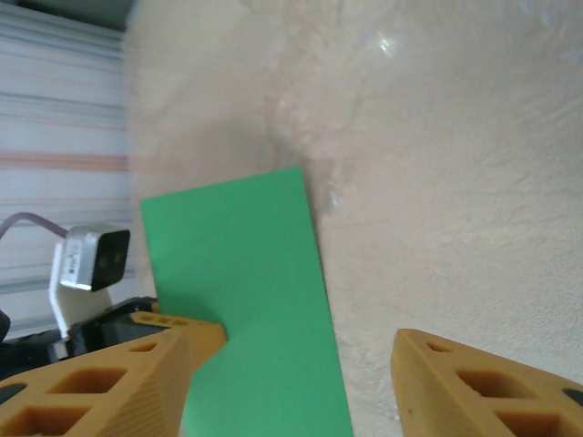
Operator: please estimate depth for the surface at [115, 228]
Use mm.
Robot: Depth: 263 mm.
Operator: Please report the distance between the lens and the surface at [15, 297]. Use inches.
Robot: The surface at [15, 297] sits about 24.3 in away.
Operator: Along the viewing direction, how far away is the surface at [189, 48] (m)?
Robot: About 0.419 m from the camera.
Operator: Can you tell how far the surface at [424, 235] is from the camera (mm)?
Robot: 183 mm from the camera.
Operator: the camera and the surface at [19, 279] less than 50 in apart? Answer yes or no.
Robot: Yes
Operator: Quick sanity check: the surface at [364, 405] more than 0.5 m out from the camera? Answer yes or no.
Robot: No
